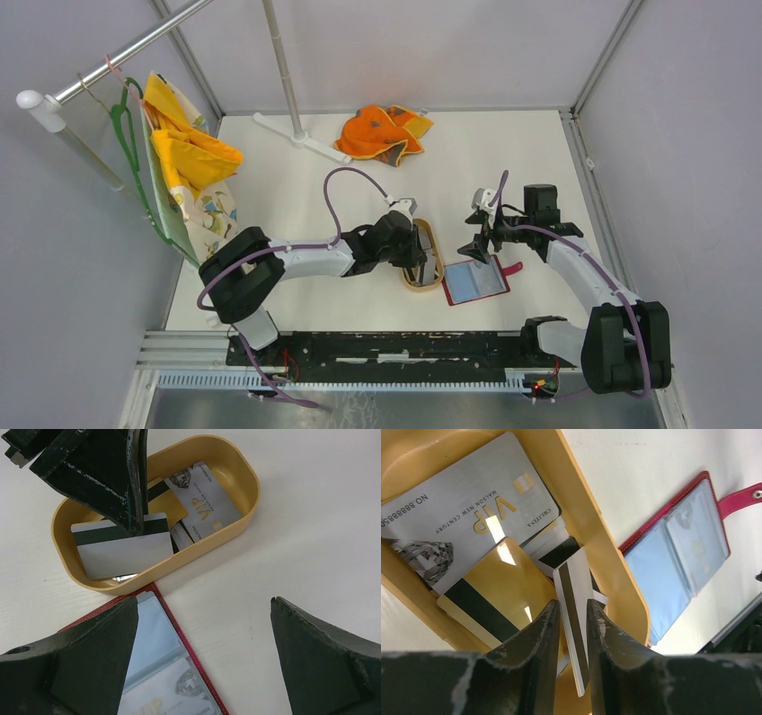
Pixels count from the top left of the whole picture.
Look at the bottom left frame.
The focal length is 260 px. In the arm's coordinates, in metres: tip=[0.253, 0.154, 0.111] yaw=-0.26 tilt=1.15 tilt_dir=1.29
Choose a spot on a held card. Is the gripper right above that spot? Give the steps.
Held card: at (121, 550)
Going straight down, the gripper lands at: (201, 617)
Error right in the image ≈ -0.075 m
Error up in the image ≈ 0.059 m
Image right, in the arm's axes = (cos(yaw), sin(yaw)) = (cos(-0.26), sin(-0.26)) = (0.966, -0.257)
Image up, in the arm's axes = (-sin(yaw), cos(yaw)) = (0.257, 0.966)
Move = error right × image right + error up × image up = -0.075 × (0.966, -0.257) + 0.059 × (0.257, 0.966) = (-0.057, 0.076) m
New position = tip + move = (0.253, 0.154) + (-0.057, 0.076) = (0.196, 0.230) m
Length of the move = √((-0.057)² + 0.076²) = 0.095 m
Lined up (within 0.02 m)? 0.095 ≥ 0.02, so no
